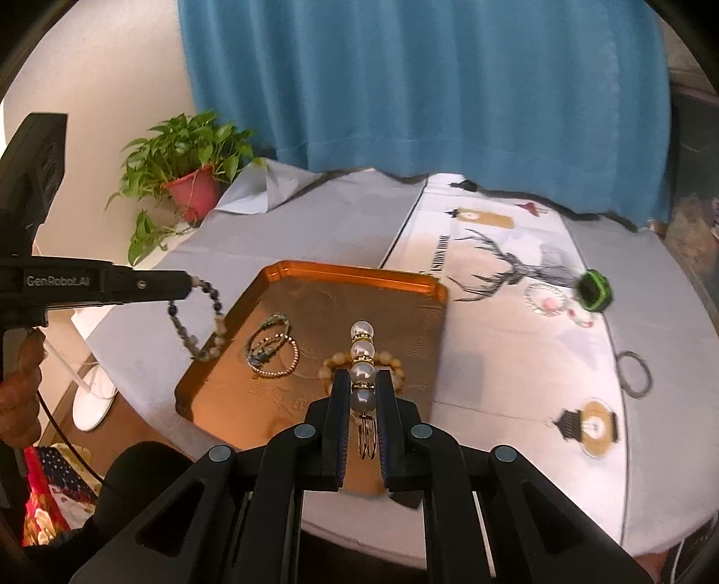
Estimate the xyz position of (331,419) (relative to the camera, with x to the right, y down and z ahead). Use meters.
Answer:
(-0.009, 0.037, 0.083)

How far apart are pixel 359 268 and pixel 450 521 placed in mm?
332

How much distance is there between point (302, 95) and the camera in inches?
20.52

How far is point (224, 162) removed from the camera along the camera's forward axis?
1.664 feet

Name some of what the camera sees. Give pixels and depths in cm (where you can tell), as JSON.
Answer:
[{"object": "copper tray", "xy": [360, 274], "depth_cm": 36.1}, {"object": "beaded bracelet", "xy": [198, 319]}, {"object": "pearl pin", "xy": [363, 360], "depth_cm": 13.4}]

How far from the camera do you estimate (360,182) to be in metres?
0.660

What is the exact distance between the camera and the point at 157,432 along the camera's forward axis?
0.222 metres

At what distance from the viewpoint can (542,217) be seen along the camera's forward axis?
0.461 m

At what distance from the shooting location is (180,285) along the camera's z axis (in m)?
0.149

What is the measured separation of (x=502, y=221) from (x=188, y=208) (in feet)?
2.345

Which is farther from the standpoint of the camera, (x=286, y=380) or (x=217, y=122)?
(x=217, y=122)

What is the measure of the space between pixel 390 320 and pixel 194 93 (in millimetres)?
917

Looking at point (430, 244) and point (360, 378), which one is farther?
point (430, 244)

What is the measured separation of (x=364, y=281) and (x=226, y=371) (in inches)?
8.02

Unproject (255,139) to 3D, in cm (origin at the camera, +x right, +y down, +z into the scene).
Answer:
(-29.6, -46.5, 64.0)

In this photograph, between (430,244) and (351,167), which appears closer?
(430,244)

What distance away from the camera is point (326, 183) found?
693mm

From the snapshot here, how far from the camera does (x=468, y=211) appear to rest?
49.2 centimetres
